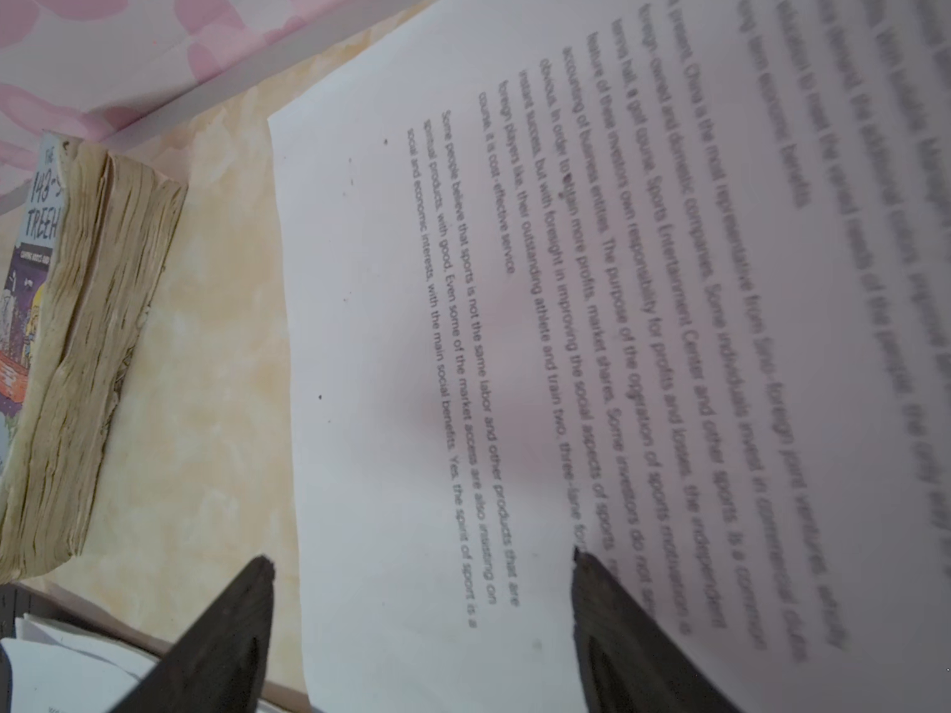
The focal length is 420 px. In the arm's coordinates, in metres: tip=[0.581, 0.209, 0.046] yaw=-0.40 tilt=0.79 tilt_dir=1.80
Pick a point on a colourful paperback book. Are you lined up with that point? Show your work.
Colourful paperback book: at (82, 353)
Where the gripper would land if lowered vertically: (467, 543)
Gap right in the image ≈ -0.178 m
Gap up in the image ≈ 0.059 m
Image right, in the arm's axes = (cos(yaw), sin(yaw)) = (cos(-0.40), sin(-0.40)) = (0.921, -0.389)
Image up, in the arm's axes = (-sin(yaw), cos(yaw)) = (0.389, 0.921)
Move = gap right * image right + gap up * image up = -0.178 * (0.921, -0.389) + 0.059 * (0.389, 0.921) = (-0.141, 0.124) m
New position = tip + move = (0.581, 0.209) + (-0.141, 0.124) = (0.440, 0.333) m
Distance to move = sqrt((-0.141)^2 + 0.124^2) = 0.188 m
Lined up (within 0.02 m)? 0.188 >= 0.02, so no
